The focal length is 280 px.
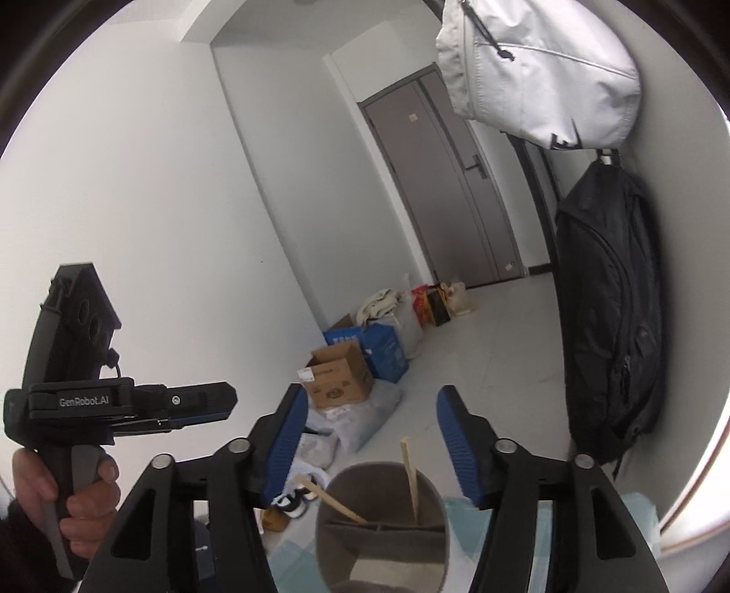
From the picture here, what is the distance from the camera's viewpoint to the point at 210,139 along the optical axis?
1.001m

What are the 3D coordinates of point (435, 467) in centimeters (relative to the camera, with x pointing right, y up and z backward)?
(20.7, -50.8, -83.4)

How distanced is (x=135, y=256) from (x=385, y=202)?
78.19 inches

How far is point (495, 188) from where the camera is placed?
1.960 m

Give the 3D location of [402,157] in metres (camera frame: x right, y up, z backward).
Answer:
(0.259, 1.414, -2.208)

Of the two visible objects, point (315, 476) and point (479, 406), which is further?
point (479, 406)

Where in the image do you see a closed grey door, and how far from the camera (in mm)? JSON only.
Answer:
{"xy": [447, 183], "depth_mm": 2140}

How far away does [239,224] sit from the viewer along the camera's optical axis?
1132 mm

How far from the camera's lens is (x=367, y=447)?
3.472 feet

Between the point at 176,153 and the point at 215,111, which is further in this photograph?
the point at 215,111

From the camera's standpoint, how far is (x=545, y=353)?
1117 millimetres

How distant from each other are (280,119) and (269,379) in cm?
158.0

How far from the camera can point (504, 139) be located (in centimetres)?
171.0

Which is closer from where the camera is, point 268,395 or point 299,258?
point 268,395

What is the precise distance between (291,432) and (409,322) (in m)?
1.552

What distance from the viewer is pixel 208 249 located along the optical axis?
3.270 ft

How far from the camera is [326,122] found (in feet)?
5.932

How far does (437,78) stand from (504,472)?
8.670 ft
